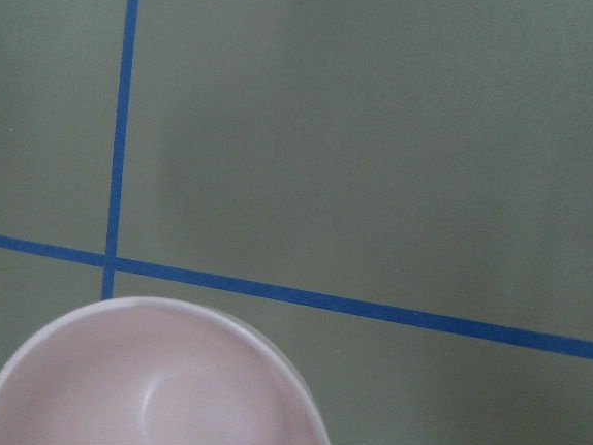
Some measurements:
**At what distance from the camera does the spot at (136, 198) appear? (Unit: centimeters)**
I'd estimate 36cm.

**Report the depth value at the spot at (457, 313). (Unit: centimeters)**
Its depth is about 30cm.

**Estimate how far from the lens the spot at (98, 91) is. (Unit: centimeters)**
About 37cm from the camera.

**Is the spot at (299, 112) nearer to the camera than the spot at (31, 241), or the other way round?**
It looks like the spot at (299, 112) is nearer.

